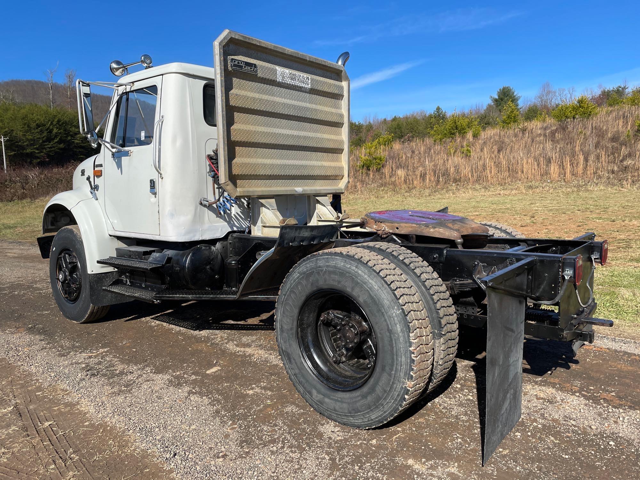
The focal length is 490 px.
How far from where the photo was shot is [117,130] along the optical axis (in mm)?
5262

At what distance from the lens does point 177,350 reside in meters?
4.77

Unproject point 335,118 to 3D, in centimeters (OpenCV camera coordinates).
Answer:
(17, -137, 546)

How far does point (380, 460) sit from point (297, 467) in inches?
18.9

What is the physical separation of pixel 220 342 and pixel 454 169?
1929cm

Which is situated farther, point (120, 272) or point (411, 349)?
point (120, 272)

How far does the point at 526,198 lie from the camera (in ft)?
54.6

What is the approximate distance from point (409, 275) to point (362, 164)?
22.9 meters

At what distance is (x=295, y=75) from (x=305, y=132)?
573 mm

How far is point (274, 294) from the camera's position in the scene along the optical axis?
4477mm

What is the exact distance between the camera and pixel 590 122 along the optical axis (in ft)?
74.9

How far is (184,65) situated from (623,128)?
22864 millimetres

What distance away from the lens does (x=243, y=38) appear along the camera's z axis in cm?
429

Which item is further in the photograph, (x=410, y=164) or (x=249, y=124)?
(x=410, y=164)

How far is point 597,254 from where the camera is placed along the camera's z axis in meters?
3.71

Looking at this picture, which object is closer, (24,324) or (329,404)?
(329,404)

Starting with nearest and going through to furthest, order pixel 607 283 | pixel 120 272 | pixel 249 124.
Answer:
pixel 249 124
pixel 120 272
pixel 607 283

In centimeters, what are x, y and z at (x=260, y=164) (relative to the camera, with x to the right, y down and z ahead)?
(-57, -71, 462)

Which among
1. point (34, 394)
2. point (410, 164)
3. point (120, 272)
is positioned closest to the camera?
point (34, 394)

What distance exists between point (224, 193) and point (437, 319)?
8.68 ft

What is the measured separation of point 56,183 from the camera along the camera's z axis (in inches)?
1187

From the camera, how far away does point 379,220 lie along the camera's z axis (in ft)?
13.9

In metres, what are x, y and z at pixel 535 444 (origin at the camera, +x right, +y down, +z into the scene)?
(1.28, 1.22, 2.89)
